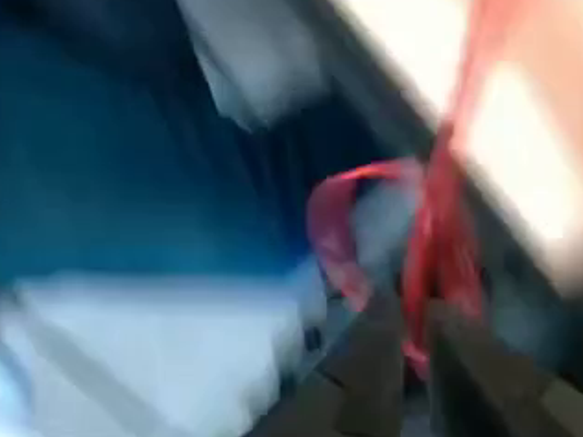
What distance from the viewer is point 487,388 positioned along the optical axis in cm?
7.0

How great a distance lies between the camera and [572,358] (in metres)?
0.230

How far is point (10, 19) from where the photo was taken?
0.551 metres

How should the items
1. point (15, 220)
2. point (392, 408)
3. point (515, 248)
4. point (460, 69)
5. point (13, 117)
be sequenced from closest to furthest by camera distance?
point (392, 408) < point (460, 69) < point (515, 248) < point (13, 117) < point (15, 220)

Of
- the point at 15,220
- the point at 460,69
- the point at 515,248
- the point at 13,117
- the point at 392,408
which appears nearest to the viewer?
the point at 392,408

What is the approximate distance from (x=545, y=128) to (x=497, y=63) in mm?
27

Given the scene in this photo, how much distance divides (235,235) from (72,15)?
0.241 m

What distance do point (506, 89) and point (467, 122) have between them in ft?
0.061

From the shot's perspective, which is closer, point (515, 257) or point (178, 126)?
point (515, 257)

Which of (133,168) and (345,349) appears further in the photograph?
(133,168)

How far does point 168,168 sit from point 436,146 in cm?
35.9

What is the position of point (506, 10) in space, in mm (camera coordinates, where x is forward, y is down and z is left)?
(177, -64, -66)

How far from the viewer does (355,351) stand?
81mm

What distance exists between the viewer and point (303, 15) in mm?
209

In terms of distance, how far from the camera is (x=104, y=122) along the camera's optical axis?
21.26 inches

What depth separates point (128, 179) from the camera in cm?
54.1

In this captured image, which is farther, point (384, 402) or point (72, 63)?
point (72, 63)

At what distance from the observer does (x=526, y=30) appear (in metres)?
0.177

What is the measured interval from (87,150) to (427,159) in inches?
15.50

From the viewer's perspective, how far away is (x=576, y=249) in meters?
0.211

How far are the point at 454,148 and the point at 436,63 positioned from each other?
33 millimetres

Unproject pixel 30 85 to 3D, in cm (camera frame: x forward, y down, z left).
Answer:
(53.5, -11.3, 22.0)

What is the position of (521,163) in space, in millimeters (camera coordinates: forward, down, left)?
(202, -19, -81)
